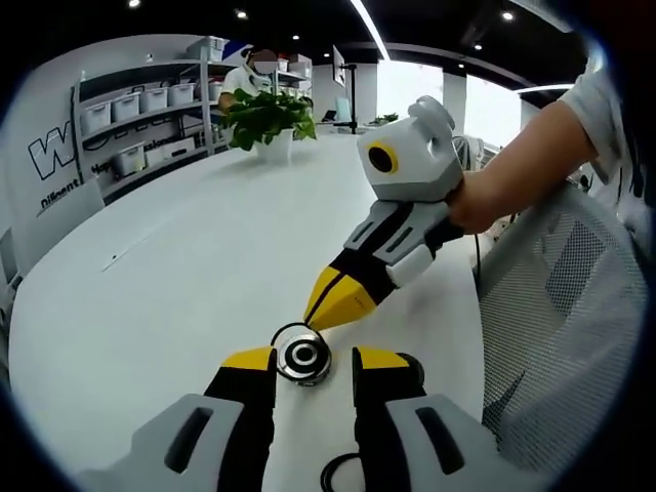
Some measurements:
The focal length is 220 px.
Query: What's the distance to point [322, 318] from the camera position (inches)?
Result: Roughly 5.8 in
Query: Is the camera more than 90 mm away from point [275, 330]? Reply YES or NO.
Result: YES
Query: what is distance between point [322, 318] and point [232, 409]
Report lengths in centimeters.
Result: Roughly 9.9 cm
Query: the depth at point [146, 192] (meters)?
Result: Roughly 0.619 m
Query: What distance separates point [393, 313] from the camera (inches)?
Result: Roughly 8.2 in
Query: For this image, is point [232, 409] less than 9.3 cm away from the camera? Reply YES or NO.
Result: YES
